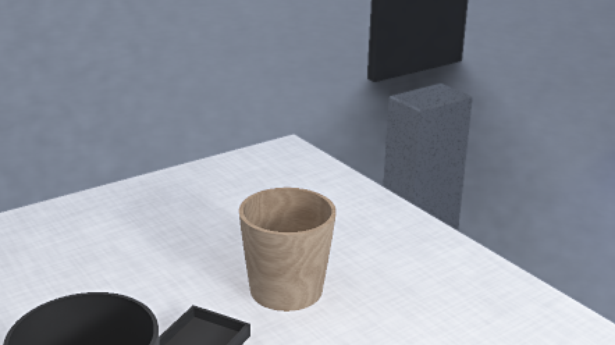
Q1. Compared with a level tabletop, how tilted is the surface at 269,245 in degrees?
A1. About 84 deg

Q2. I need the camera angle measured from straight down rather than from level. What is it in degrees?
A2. About 64 deg

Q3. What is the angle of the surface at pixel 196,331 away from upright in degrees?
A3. About 90 deg

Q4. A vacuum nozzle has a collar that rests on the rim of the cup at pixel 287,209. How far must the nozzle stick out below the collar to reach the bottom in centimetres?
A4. About 6.4 centimeters

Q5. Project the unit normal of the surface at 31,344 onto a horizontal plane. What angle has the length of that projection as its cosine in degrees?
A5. About 1 deg

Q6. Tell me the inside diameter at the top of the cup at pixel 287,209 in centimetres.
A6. About 6.6 centimeters

